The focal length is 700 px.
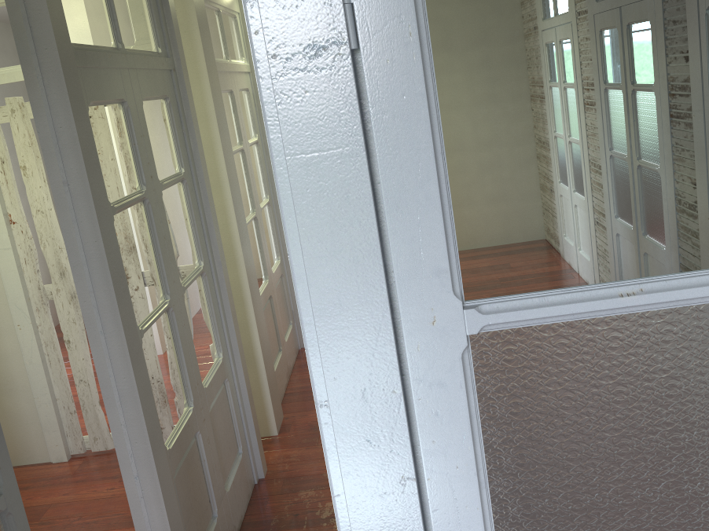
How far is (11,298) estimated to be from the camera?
12.8ft

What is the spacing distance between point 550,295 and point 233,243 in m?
3.07

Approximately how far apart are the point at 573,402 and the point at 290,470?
9.80 feet

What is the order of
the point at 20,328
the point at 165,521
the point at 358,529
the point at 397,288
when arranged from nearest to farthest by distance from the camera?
the point at 397,288 → the point at 358,529 → the point at 165,521 → the point at 20,328

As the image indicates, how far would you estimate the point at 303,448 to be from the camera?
3875 mm

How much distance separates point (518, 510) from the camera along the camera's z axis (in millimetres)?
939

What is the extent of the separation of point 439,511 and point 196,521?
2064 mm

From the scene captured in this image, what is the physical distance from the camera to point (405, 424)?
89 cm

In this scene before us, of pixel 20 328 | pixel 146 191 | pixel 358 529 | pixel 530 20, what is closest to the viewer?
pixel 530 20

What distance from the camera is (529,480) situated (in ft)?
3.04

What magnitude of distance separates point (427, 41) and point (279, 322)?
4037 mm

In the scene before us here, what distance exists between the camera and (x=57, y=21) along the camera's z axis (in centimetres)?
197

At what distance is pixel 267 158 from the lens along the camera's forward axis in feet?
16.3

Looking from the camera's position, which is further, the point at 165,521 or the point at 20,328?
the point at 20,328

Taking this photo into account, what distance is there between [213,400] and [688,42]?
8.77 feet

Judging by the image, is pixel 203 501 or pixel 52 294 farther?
pixel 52 294

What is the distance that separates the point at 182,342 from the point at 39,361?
1655mm

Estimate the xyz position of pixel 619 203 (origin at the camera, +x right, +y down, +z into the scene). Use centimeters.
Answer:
(31, -7, 82)

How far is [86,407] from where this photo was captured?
412cm

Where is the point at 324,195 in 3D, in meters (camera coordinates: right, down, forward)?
(-0.04, -0.08, 0.81)

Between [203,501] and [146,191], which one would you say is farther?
[203,501]

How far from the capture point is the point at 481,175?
824 millimetres

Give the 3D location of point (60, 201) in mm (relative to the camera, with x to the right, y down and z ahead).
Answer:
(-879, -192, 2071)
